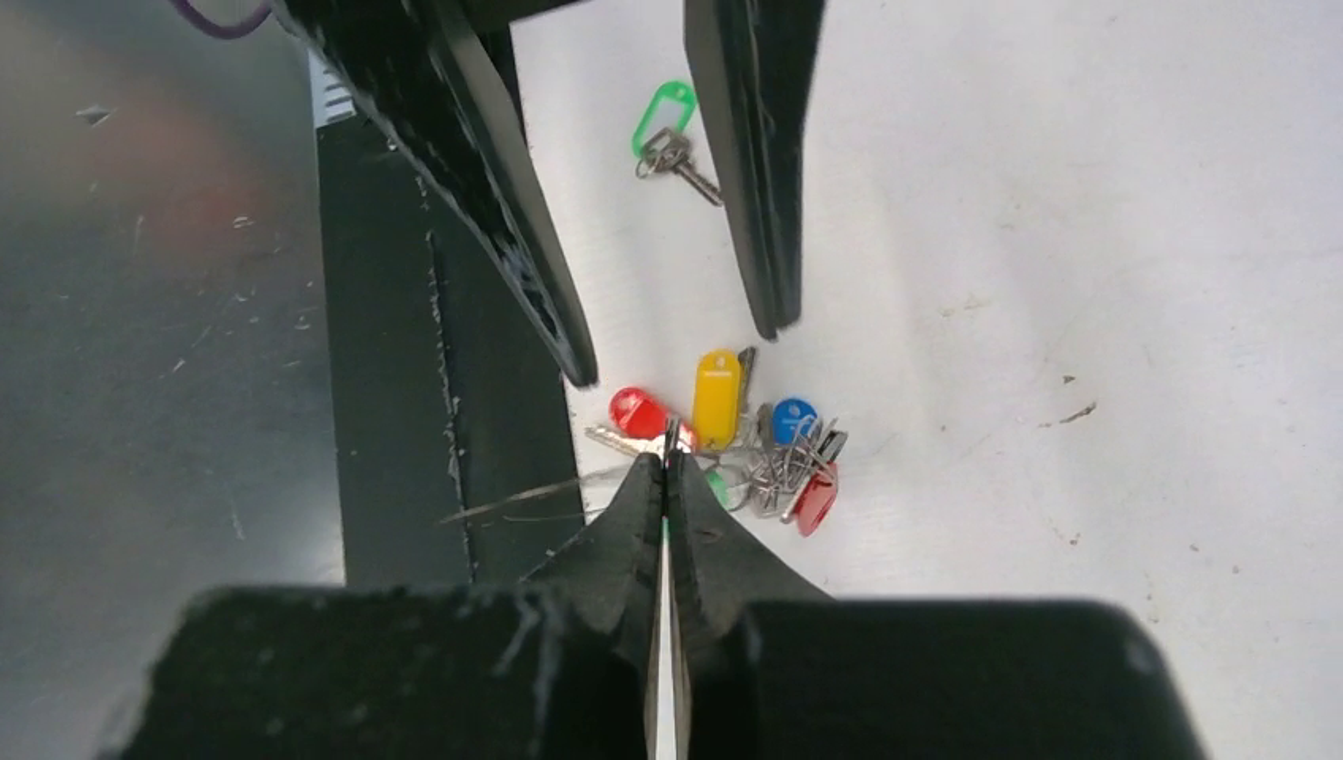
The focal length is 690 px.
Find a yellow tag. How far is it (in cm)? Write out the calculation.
Position in the image: (719, 368)
Edges: (713, 450), (720, 351)
Apparent span = √((720 − 713)² + (450 − 351)²) = 99 px
Actual span ≈ 4.8 cm
Depth = focal length × actual span ÷ apparent span = 690 × 4.8 ÷ 99 = 33.5 cm
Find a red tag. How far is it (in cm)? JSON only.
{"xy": [817, 494], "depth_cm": 31.5}
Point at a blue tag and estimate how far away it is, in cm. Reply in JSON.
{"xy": [795, 412], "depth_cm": 32.3}
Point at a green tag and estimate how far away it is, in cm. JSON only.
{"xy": [669, 111], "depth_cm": 36.5}
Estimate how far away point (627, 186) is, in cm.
36.3
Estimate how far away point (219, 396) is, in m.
0.379
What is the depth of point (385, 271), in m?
0.378
